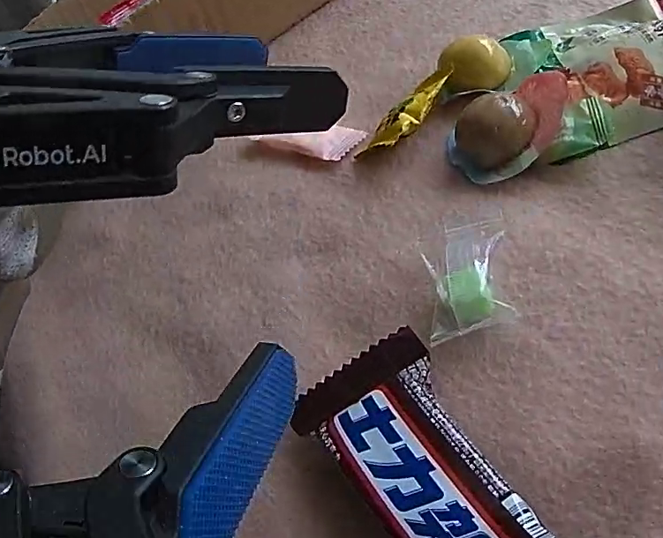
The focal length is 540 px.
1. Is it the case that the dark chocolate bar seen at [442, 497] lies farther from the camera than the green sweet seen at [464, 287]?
No.
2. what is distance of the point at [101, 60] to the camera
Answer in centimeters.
17.1 cm.
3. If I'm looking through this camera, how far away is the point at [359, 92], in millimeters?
229 mm.
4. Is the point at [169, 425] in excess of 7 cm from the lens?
Yes.
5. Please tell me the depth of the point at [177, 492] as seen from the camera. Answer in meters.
0.077 m.
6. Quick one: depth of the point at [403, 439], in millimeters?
117 mm.
